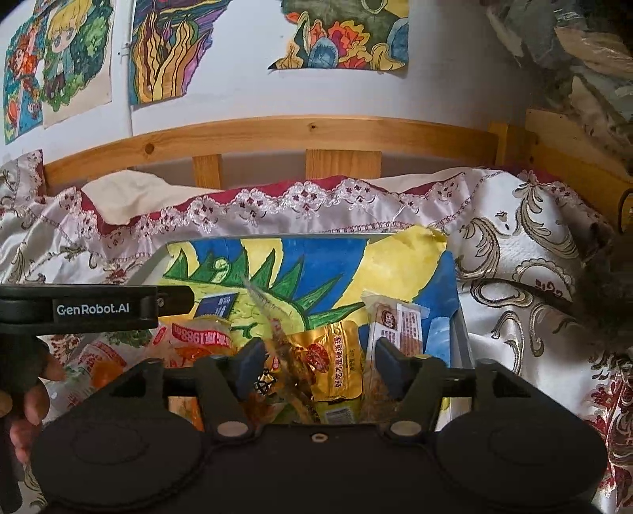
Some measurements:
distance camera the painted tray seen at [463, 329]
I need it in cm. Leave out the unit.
19.0

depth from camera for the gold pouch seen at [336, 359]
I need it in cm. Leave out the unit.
19.2

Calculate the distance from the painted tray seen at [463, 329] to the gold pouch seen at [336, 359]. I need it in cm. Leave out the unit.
9.3

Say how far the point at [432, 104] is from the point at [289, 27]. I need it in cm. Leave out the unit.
28.1

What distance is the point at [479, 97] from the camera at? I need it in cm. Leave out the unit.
40.6

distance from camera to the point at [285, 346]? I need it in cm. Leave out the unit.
20.0

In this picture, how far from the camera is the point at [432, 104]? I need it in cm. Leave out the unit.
42.7

